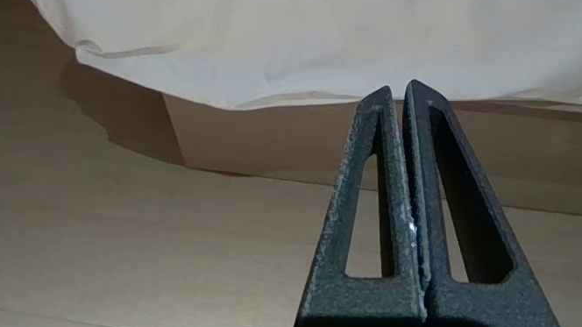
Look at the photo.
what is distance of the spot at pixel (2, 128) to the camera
118.9 centimeters

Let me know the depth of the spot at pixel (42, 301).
92.7 centimeters

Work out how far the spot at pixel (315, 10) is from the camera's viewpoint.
68.2 centimeters

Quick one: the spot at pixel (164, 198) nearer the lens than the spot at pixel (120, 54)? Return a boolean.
false

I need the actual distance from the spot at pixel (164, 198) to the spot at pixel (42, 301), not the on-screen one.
24.4 centimeters

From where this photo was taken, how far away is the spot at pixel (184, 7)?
72.7 centimeters

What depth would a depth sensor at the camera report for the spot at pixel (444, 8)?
63.4 centimeters

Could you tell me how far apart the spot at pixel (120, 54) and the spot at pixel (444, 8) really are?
43.9 centimeters

